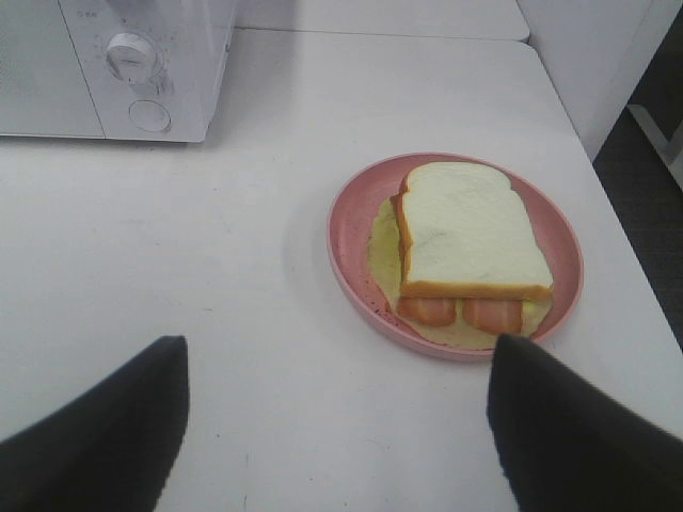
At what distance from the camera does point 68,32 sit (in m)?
0.427

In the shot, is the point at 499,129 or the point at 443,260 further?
the point at 499,129

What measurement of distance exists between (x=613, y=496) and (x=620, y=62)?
1.793 feet

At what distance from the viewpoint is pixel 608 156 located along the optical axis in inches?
68.60

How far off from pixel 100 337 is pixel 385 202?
0.247 meters

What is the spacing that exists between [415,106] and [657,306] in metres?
0.314

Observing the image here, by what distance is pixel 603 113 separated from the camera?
1.859 ft

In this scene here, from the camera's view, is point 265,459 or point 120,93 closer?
point 265,459

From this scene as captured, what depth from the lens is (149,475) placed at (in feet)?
0.318

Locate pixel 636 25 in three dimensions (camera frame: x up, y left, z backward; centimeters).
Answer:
(19.4, -27.3, -49.7)

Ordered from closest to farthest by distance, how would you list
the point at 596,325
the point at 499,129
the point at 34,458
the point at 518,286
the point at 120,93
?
the point at 34,458 → the point at 518,286 → the point at 596,325 → the point at 120,93 → the point at 499,129

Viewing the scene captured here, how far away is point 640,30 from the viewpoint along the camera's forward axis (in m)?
0.498

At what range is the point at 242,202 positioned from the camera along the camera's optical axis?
491mm

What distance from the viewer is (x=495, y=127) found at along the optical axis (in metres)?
0.587

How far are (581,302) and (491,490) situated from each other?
0.584 ft

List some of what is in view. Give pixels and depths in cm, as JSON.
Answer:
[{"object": "sandwich", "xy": [470, 240], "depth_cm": 40.2}, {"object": "round pink plate", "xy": [358, 268], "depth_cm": 43.3}]

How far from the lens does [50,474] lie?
0.066 meters

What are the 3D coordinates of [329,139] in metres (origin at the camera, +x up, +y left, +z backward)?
(0.100, 0.012, -0.557)
